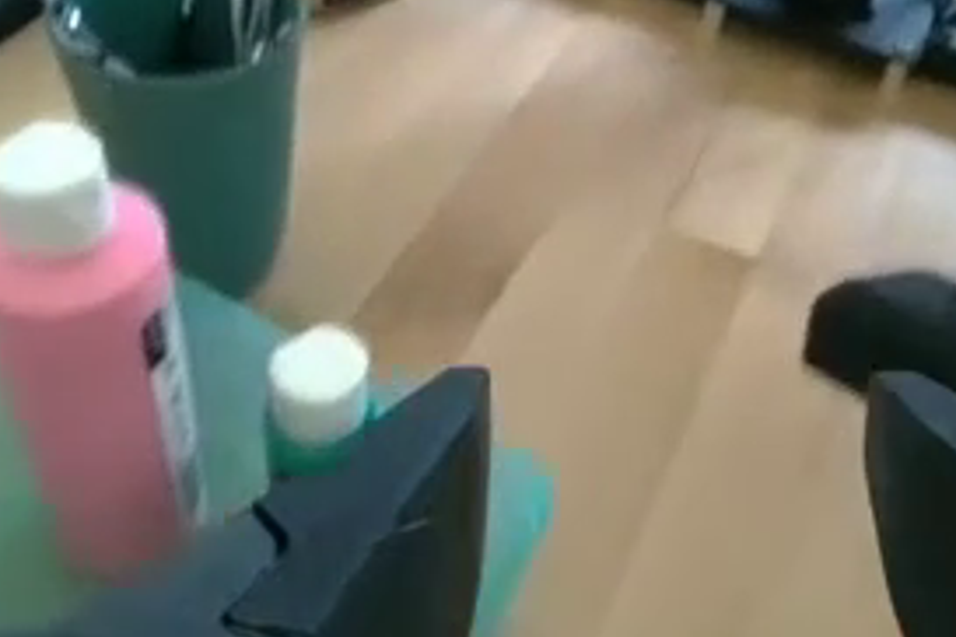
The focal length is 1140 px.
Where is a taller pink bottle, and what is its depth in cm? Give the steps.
Location: (64, 243)
Endpoints: (0, 376), (176, 317)
Span in pixels = √((176 − 0)² + (376 − 317)²) = 186 px
Real span ≈ 4.6 cm
Distance from the camera = focal length × real span ÷ span in pixels = 1140 × 4.6 ÷ 186 = 28.2 cm
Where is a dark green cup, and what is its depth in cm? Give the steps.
Location: (190, 124)
Endpoints: (78, 108), (291, 126)
Span in pixels = √((291 − 78)² + (126 − 108)²) = 214 px
Real span ≈ 7.1 cm
Distance from the camera = focal length × real span ÷ span in pixels = 1140 × 7.1 ÷ 214 = 37.8 cm
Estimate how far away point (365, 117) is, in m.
0.554
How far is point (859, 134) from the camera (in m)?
0.597
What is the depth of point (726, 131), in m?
0.585
